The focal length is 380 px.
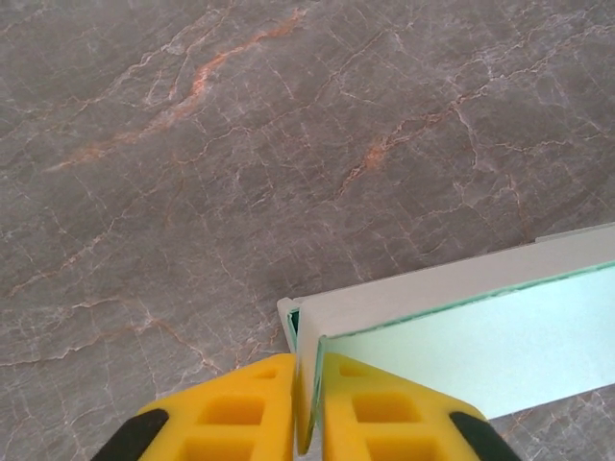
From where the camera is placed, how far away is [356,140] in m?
0.225

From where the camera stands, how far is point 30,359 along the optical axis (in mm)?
192

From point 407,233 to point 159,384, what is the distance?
156 mm

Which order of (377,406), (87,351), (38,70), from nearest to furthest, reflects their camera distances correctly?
(377,406) → (87,351) → (38,70)

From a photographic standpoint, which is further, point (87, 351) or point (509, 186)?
point (509, 186)

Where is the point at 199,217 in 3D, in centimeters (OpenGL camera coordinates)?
(-5.8, 0.8, -21.1)

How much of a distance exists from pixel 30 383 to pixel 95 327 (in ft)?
0.134

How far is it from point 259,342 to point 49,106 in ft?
0.597

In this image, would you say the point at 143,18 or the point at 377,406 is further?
the point at 143,18

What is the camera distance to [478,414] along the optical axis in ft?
0.208

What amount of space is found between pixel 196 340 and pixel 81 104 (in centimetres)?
15.2

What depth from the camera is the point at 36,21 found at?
0.227 metres

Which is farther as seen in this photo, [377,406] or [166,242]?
[166,242]

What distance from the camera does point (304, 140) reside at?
0.732ft

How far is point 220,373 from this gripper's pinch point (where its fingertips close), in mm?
119

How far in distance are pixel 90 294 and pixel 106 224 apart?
3.8 cm

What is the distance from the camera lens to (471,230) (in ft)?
0.719

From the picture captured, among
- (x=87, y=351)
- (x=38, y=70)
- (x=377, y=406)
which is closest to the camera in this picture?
(x=377, y=406)

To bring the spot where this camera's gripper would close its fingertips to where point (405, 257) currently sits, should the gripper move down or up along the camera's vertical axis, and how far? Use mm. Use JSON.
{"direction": "up", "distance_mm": 20}

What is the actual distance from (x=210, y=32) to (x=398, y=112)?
126 millimetres

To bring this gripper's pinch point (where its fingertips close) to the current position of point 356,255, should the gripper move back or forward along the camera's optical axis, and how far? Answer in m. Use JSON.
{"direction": "forward", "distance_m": 0.119}

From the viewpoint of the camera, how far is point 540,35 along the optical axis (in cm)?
24.7

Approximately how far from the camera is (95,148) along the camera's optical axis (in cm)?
21.5

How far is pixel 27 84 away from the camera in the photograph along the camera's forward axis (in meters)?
0.219

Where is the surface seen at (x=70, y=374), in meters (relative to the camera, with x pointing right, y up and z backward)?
(-0.119, -0.073, -0.192)

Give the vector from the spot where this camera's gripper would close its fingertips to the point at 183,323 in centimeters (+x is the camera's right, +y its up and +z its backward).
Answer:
(-6.5, -1.4, -10.6)

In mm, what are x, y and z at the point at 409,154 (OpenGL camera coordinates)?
(64, 46, -225)
